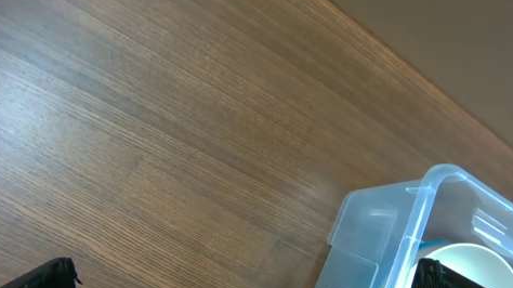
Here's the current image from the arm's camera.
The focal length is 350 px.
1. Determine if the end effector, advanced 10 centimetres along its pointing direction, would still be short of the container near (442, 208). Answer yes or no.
Yes
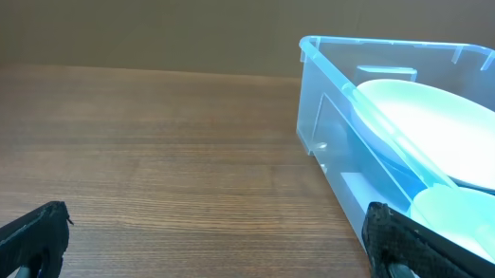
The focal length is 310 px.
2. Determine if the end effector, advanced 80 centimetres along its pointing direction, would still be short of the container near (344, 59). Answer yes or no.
No
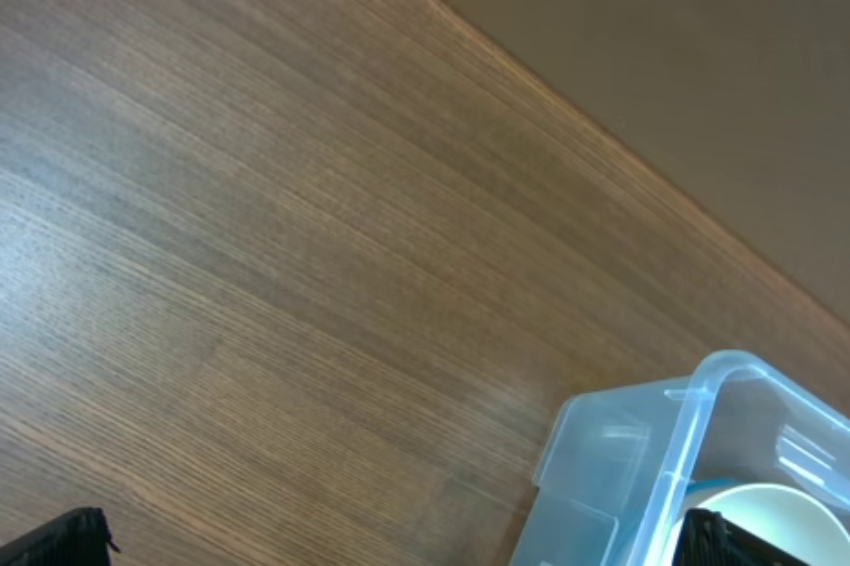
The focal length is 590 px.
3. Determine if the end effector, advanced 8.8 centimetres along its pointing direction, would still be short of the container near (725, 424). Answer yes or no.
Yes
